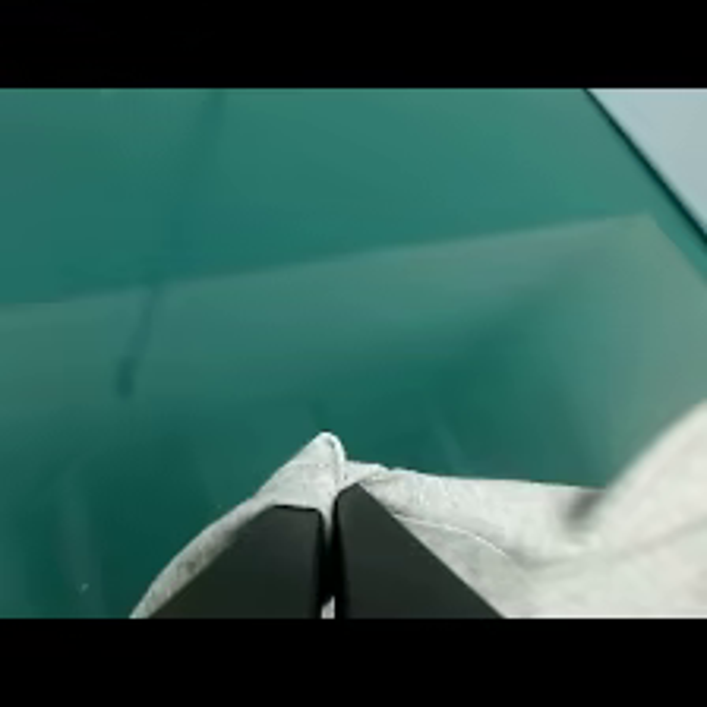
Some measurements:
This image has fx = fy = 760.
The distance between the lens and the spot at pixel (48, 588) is 54 centimeters.
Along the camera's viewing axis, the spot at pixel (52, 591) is 54 centimeters out.
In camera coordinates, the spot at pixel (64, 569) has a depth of 55 centimeters.
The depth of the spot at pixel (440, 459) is 71 centimeters.
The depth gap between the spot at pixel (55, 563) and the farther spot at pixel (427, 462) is 15 centimeters.
